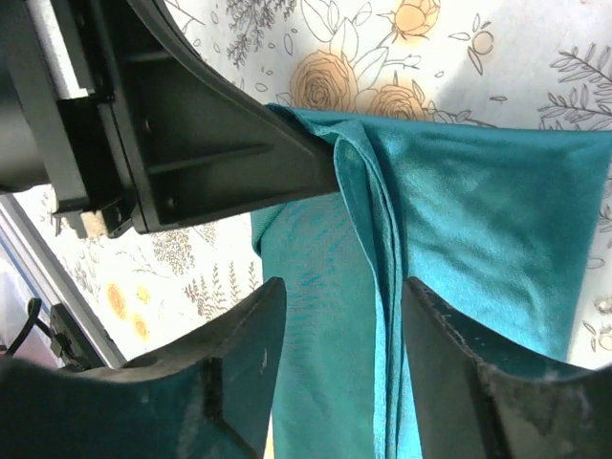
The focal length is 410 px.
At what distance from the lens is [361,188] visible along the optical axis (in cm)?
17.5

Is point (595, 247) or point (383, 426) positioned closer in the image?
point (595, 247)

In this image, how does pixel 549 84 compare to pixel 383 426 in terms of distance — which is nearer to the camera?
pixel 549 84

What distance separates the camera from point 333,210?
0.652 ft

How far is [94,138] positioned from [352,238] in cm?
11.1

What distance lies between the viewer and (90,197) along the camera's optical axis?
0.475 feet

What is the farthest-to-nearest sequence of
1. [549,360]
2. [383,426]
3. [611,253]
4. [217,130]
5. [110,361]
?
[110,361], [383,426], [217,130], [611,253], [549,360]

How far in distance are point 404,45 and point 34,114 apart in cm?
13.2

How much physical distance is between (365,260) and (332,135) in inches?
2.33

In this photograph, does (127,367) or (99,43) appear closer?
(127,367)

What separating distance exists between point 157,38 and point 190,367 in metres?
0.118

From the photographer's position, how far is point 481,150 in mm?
145

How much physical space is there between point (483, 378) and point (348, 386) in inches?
6.68

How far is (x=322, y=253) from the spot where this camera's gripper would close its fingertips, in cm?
5.9

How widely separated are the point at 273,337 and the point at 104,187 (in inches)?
3.24

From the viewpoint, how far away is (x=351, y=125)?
172 mm

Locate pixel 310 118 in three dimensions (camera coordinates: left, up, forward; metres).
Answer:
(-0.002, 0.048, 0.181)

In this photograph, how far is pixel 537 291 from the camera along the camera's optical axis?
0.139 metres

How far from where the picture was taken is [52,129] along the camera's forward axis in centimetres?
13.9

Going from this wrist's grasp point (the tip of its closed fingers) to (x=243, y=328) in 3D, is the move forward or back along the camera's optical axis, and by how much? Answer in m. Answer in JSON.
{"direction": "back", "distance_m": 0.052}

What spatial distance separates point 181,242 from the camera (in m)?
0.304

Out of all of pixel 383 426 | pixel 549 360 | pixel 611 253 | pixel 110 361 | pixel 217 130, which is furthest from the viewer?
pixel 110 361

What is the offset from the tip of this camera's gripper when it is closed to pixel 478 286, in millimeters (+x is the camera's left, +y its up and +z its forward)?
(-54, -2, 6)

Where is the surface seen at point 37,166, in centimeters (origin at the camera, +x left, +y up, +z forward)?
(9.6, 2.3, 15.8)

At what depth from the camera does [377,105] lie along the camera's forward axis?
176mm

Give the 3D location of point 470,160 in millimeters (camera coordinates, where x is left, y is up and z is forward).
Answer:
(-61, 26, 148)

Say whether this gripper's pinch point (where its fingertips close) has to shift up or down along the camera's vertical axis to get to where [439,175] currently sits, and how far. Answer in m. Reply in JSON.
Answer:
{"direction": "up", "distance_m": 0.041}
